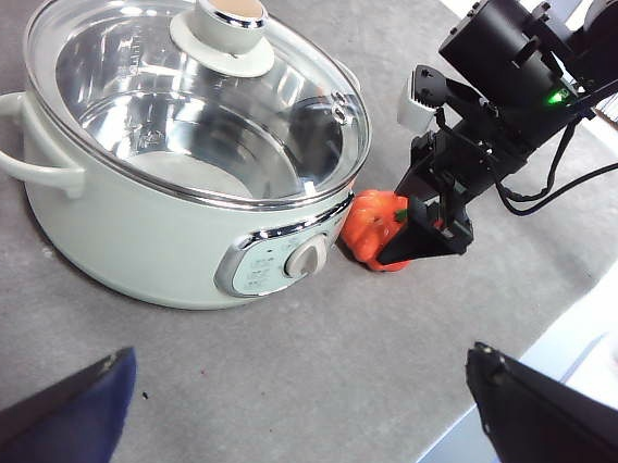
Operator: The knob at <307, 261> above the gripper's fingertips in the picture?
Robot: yes
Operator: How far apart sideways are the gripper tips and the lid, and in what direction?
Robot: left 12.0 centimeters
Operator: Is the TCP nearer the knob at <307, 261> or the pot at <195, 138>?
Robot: the knob
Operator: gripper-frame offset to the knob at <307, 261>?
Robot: right 0.2 centimeters, down 5.1 centimeters, forward 21.3 centimeters
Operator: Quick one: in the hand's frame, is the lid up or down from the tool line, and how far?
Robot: up 2.8 centimeters
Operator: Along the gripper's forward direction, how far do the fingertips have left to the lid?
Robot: about 35.5 centimeters
